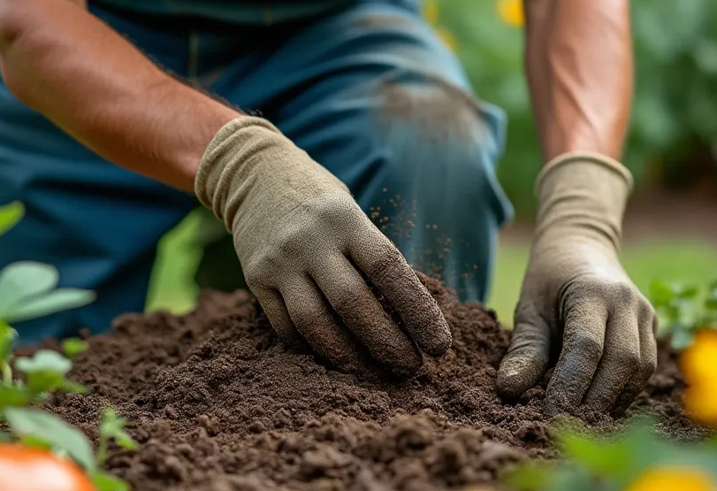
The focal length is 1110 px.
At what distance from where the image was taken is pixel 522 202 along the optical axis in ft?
16.0

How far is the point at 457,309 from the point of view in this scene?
1.82m

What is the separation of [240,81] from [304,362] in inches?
41.7

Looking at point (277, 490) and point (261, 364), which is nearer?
point (277, 490)

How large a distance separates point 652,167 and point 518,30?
37.6 inches

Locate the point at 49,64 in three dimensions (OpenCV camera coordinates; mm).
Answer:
(-528, -310, 1881)

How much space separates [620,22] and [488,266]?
0.58 meters

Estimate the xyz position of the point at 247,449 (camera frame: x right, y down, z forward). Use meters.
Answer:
(-0.13, 0.24, 1.33)

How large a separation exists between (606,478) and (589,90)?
150 centimetres

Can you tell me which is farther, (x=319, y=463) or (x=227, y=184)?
(x=227, y=184)

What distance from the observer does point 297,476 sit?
1.24m

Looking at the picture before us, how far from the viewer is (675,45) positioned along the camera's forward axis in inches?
180

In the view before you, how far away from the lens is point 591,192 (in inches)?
81.4

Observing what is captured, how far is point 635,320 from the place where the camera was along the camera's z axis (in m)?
1.73

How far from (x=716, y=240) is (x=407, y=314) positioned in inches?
136

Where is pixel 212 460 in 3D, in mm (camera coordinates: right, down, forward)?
(-168, 247, 1290)

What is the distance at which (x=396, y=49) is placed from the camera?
7.84ft

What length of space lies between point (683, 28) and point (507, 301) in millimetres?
1504

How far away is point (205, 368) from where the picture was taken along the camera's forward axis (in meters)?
1.66

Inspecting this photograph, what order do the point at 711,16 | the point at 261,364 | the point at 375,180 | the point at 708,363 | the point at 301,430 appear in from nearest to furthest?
the point at 708,363 < the point at 301,430 < the point at 261,364 < the point at 375,180 < the point at 711,16

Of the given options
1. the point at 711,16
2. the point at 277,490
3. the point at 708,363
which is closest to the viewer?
the point at 708,363

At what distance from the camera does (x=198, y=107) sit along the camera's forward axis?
6.03 ft

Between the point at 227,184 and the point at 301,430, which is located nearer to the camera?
the point at 301,430
